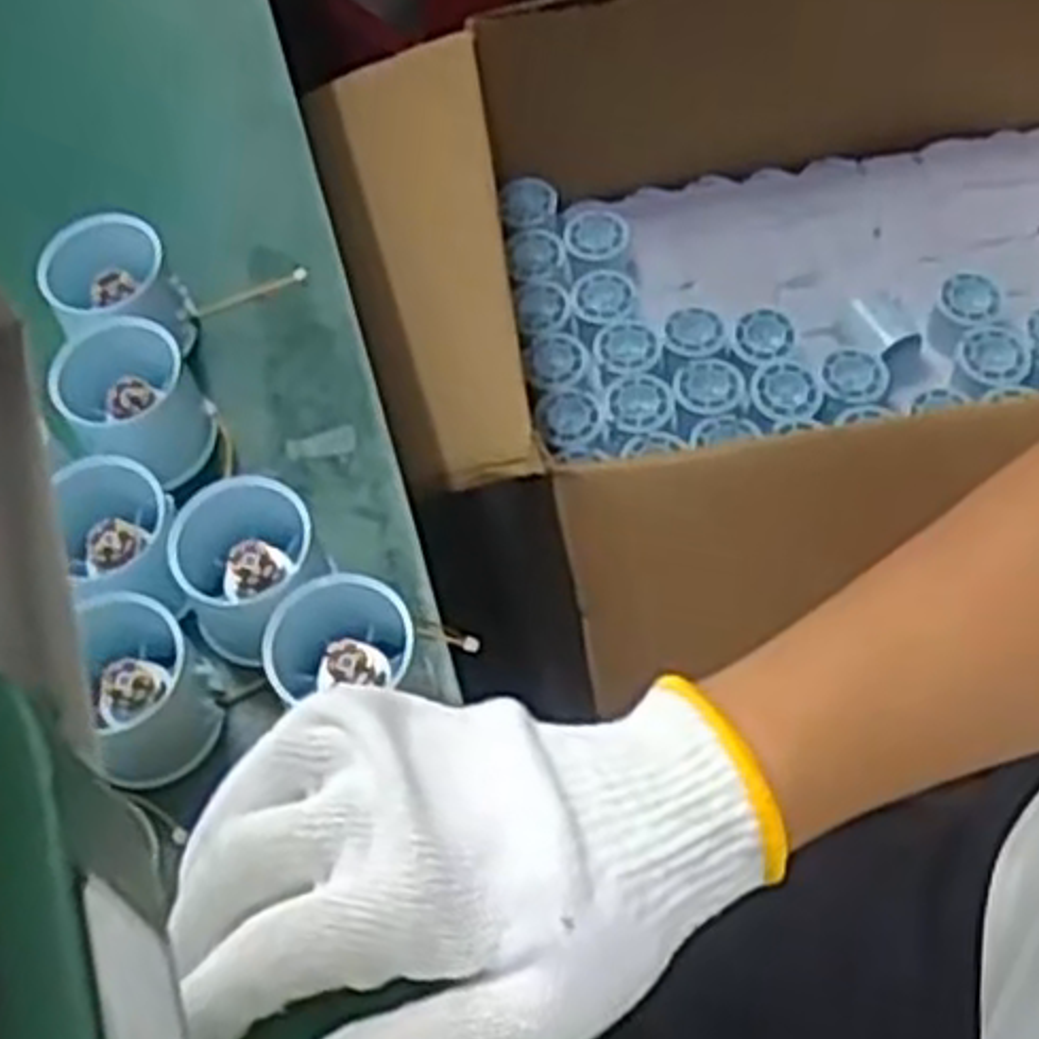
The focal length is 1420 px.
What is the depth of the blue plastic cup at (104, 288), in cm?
60.5
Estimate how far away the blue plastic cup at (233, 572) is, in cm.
52.9
